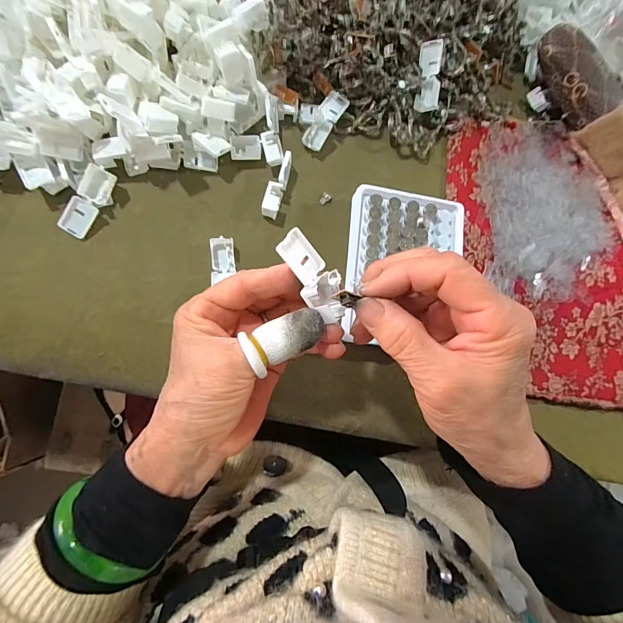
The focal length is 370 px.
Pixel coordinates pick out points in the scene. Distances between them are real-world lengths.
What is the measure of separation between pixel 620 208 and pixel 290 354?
0.371m

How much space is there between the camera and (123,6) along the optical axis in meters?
0.259

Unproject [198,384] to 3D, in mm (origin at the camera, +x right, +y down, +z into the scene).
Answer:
(-59, 38, 195)

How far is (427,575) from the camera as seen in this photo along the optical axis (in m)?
0.210

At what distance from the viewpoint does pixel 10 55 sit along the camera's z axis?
26.8cm

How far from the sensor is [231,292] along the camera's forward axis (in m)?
0.214

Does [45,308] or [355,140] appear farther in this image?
[355,140]

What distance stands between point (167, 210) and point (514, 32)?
1.268ft

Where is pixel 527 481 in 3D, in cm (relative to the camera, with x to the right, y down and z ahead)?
(11.4, 8.9, 19.6)

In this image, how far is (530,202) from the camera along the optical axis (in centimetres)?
35.1

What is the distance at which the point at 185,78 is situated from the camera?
11.30 inches

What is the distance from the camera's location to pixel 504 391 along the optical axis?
174 millimetres

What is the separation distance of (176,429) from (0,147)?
0.795 ft

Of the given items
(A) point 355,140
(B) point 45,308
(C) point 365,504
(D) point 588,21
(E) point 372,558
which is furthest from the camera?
(D) point 588,21

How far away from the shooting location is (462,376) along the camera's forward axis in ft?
0.570

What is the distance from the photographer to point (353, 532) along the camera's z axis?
0.217m

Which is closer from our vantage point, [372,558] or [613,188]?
[372,558]

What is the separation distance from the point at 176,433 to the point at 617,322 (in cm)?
38.4

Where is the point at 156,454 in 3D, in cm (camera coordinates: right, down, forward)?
(-8.7, 8.0, 20.8)

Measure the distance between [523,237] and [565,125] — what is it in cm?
13.1

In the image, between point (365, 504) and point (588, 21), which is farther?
point (588, 21)

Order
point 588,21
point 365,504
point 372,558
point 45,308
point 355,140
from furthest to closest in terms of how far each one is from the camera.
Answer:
point 588,21
point 355,140
point 365,504
point 45,308
point 372,558

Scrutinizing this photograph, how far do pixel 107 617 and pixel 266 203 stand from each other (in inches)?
11.86
